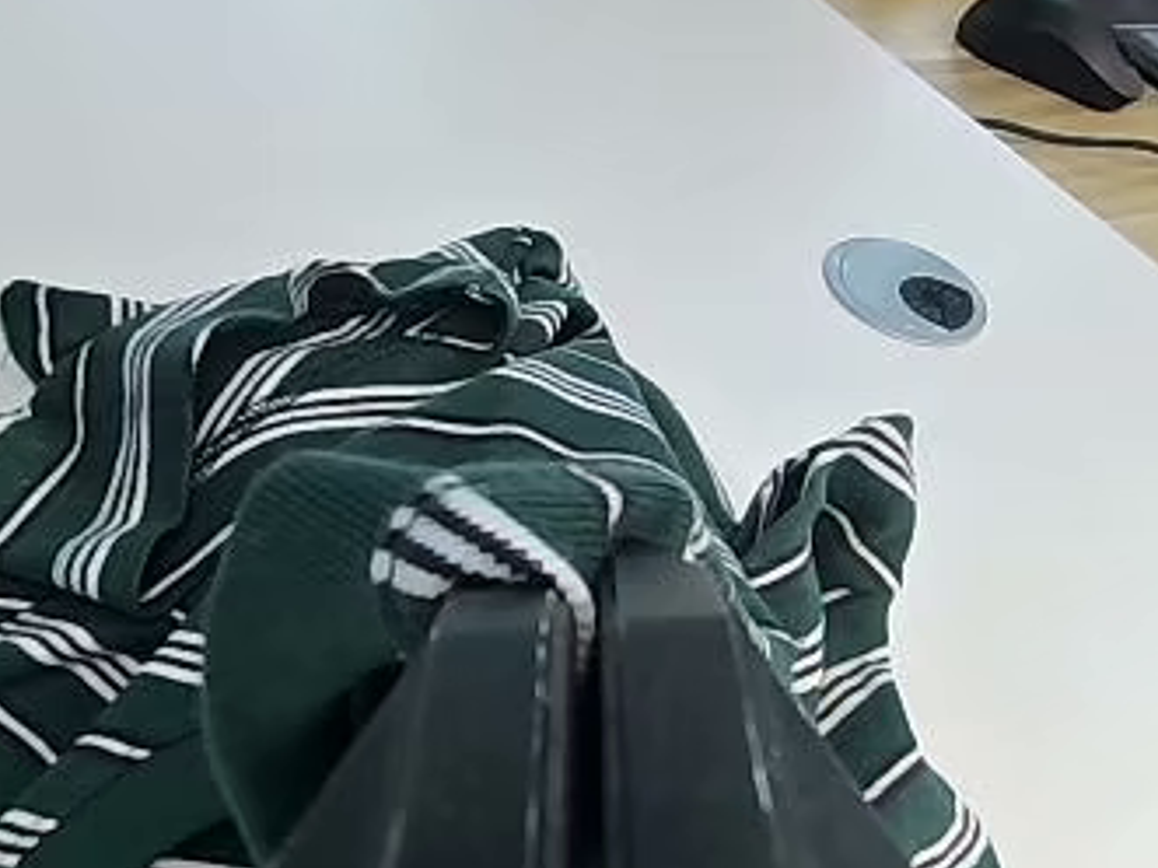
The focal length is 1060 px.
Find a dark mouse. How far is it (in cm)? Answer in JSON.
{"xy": [1030, 29], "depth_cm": 56.9}
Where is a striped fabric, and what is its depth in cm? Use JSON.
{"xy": [75, 656], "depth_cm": 20.8}
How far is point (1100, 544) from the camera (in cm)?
31.9
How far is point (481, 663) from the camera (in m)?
0.074
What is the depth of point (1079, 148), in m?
0.525
